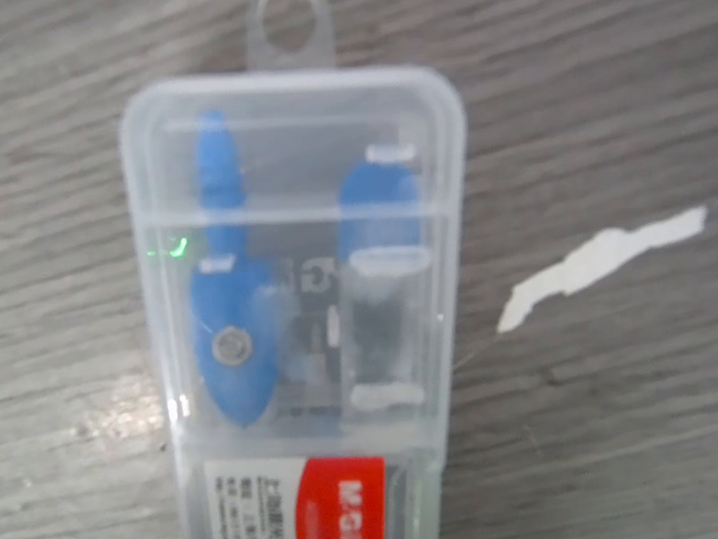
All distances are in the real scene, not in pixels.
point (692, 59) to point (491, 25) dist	2.7 cm
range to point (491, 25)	6.7 cm
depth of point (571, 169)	7.2 cm
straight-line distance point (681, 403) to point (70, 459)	11.1 cm
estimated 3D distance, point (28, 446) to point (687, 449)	12.0 cm
